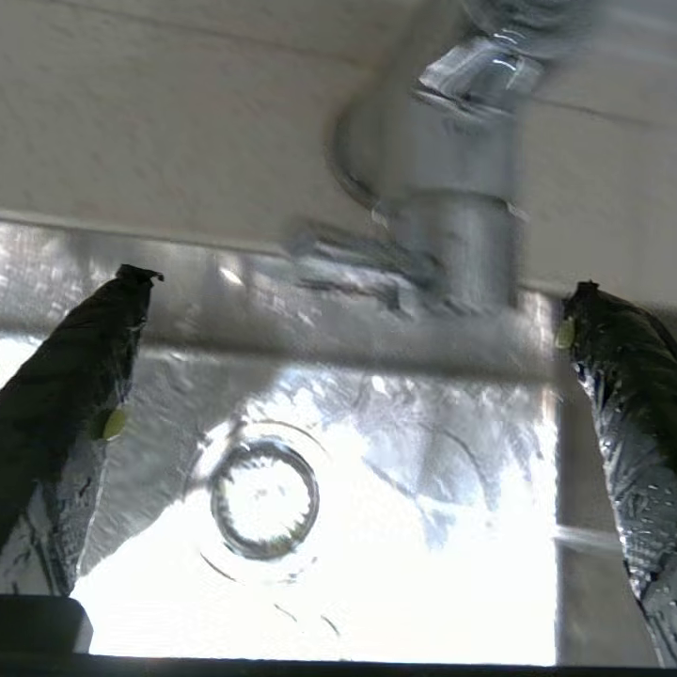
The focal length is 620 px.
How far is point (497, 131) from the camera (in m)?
0.194
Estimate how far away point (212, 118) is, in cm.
25.5
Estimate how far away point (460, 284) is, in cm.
19.3
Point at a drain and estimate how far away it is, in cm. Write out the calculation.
Position in the image: (263, 478)
Endpoints: (264, 439), (264, 559)
Size in pixels = 559 - 439 = 120 px
Physical size ≈ 8.5 cm
Distance = focal length * physical size / size in pixels = 620 * 8.5 / 120 = 43.9 cm
